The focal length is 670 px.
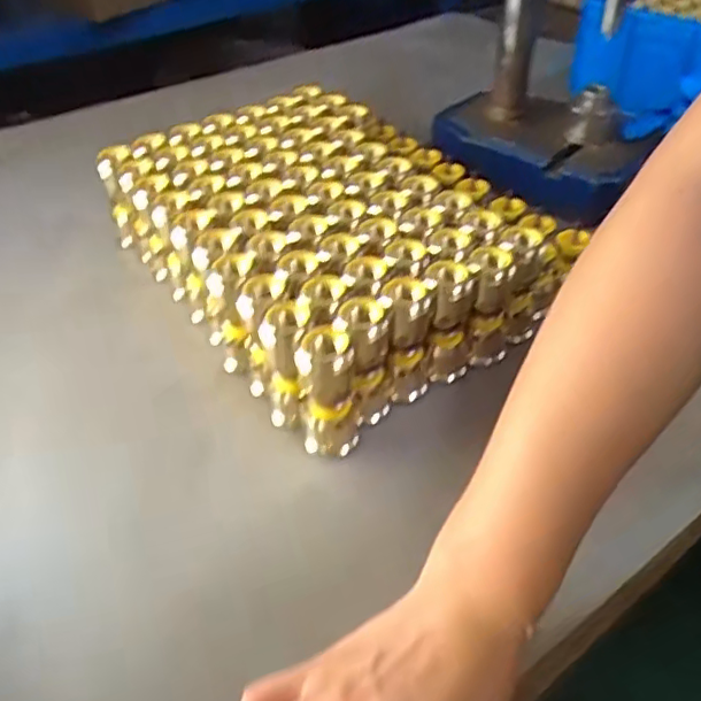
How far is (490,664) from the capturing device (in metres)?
0.265

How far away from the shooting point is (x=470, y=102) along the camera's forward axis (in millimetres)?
646

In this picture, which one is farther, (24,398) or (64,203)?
(64,203)

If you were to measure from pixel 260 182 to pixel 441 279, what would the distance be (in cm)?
17.1

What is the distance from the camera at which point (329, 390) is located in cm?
36.1

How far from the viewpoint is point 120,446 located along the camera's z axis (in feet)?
1.397

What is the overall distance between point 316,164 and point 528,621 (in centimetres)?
36.0

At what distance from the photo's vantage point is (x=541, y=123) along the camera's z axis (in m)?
0.586

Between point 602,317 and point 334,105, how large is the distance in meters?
0.384

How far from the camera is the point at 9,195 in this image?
0.742m

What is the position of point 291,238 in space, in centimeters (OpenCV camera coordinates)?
(-3.9, -7.4, 44.3)

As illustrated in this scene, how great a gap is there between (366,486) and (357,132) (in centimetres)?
31.0

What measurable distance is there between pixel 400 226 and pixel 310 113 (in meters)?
0.188

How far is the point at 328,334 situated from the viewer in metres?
0.371

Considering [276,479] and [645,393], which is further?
[276,479]

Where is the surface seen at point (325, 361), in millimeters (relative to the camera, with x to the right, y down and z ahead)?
(-13, 6, 353)

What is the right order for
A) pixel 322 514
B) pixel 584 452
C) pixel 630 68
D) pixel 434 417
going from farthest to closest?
pixel 630 68, pixel 434 417, pixel 322 514, pixel 584 452

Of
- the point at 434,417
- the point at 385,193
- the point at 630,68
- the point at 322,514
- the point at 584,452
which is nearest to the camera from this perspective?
the point at 584,452

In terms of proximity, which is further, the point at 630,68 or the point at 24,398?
the point at 630,68

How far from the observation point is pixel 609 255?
0.297 m

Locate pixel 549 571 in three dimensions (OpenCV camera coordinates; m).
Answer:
(0.082, 0.091, 0.277)

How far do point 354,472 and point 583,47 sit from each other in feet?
1.794

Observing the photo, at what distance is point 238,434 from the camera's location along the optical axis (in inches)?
16.73
